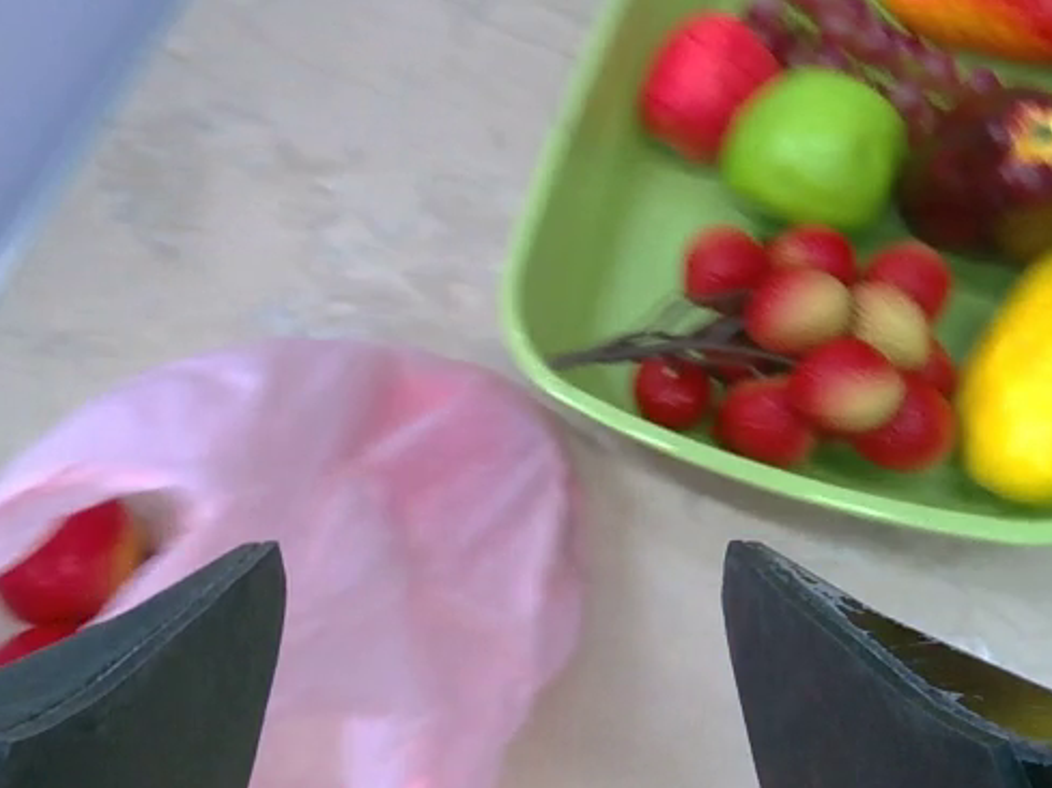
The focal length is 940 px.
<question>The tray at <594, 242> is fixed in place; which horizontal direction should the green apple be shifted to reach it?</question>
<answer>left</answer>
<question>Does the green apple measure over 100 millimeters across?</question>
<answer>no</answer>
